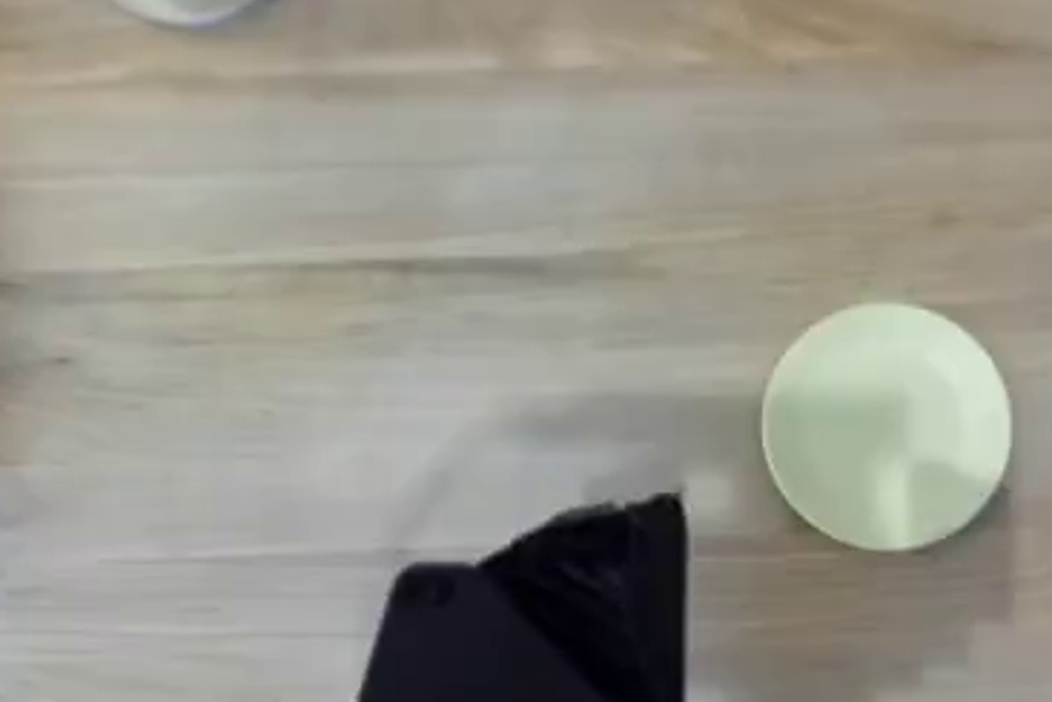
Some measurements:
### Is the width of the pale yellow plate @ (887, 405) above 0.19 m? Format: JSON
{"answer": false}

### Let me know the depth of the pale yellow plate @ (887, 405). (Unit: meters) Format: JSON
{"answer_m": 0.488}

